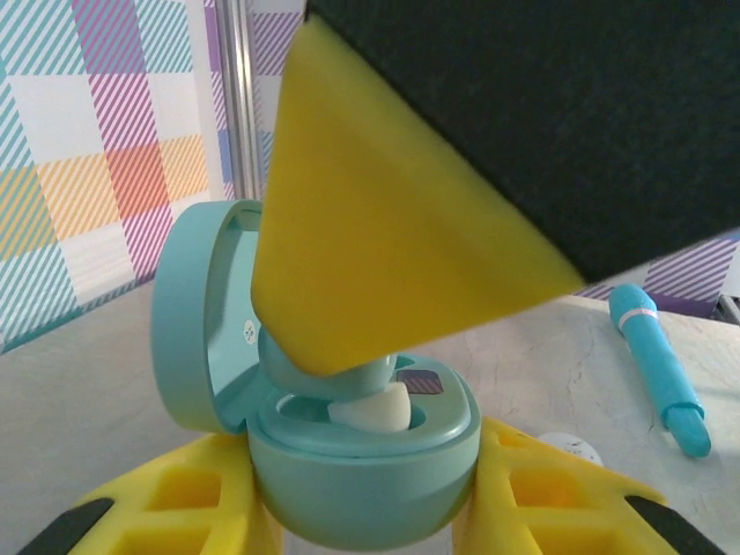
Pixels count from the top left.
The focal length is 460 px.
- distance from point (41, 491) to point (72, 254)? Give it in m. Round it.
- Approximately 0.32 m.
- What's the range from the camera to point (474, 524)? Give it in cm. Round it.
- The camera is 7 cm from point (474, 524).
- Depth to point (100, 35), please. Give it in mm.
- Depth: 527 mm.
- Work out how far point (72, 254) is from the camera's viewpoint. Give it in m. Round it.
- I'd say 0.54 m.
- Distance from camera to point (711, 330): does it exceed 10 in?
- Yes
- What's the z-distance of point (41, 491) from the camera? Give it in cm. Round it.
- That's 31 cm.
